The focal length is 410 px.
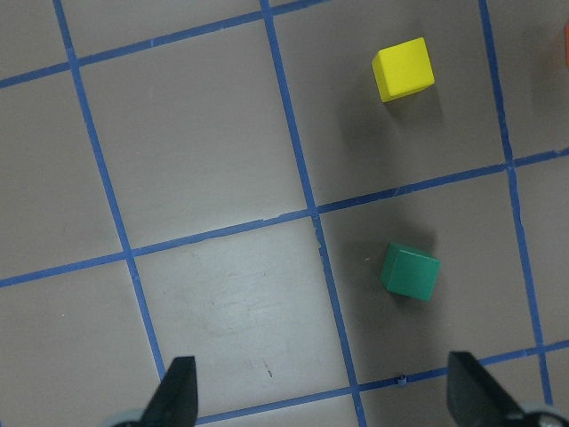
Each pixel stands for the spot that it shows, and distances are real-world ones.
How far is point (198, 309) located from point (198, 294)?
1.9 centimetres

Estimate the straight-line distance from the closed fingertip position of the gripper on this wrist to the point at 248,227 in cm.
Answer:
35.8

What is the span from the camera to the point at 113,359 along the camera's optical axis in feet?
1.762

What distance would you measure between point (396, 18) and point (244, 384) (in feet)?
1.605

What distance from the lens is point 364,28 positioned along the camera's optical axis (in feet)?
1.568

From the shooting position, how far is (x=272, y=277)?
0.518 metres

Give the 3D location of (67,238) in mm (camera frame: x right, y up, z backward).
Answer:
(-279, -33, -518)

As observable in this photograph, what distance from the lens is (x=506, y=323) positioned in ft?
1.700

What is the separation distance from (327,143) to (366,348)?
264mm

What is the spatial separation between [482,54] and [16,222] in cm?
60.4

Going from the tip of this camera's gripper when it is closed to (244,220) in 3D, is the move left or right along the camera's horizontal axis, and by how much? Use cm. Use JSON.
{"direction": "left", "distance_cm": 6.7}

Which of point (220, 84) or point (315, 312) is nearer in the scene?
point (220, 84)

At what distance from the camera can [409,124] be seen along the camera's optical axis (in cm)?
49.1

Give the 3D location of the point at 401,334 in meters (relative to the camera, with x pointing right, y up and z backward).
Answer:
(0.144, -0.154, -0.523)

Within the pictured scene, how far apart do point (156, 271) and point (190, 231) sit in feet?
0.224

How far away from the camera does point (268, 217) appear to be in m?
0.509

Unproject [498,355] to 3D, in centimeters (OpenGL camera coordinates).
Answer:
(26.8, -18.2, -52.4)

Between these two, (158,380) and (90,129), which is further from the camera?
(158,380)

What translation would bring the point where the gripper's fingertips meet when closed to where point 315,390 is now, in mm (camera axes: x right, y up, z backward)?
(23, -174, -375)

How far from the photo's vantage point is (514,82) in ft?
1.579

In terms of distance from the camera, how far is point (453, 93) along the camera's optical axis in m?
0.485

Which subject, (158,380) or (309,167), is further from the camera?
(158,380)

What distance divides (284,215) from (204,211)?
0.100 m

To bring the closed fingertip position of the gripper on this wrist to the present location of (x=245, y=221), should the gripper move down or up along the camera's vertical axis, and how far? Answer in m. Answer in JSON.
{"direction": "up", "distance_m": 0.048}

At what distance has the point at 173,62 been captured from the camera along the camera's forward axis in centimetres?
48.8
